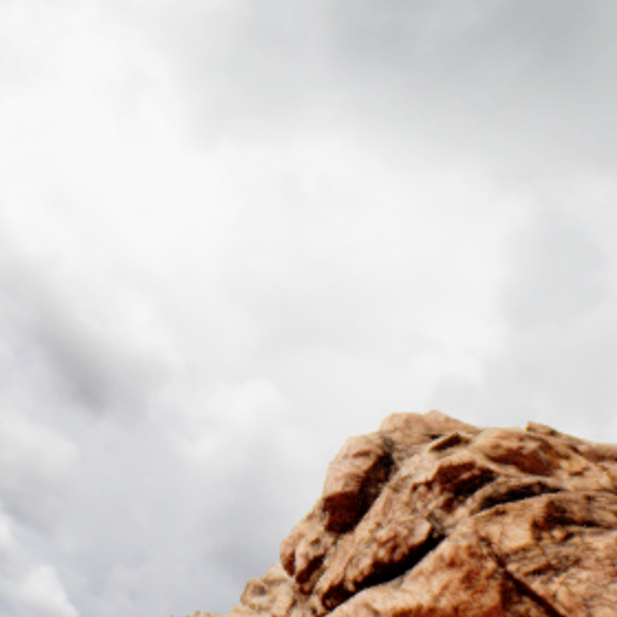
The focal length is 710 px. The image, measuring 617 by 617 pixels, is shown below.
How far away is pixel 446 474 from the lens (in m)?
26.4

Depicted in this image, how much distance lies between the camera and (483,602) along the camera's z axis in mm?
22298

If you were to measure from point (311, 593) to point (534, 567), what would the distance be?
7959 mm

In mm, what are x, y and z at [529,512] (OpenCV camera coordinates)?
(6720, 6600, 25056)

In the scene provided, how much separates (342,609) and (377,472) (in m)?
6.74

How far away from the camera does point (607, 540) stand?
2453cm

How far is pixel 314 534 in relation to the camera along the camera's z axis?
1093 inches

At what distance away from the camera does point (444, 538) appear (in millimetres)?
24849

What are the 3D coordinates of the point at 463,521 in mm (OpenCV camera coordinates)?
(4558, 6793, 24252)

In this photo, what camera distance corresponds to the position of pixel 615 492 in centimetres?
2877

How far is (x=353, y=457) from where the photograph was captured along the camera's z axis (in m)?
28.6

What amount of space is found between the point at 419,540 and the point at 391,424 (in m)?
8.67

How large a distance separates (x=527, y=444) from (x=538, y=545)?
5368 millimetres

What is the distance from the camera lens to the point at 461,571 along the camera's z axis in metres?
22.8

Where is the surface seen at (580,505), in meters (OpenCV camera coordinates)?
(8.67, 6.65, 26.46)

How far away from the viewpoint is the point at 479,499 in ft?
84.3

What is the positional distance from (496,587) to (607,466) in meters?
12.7
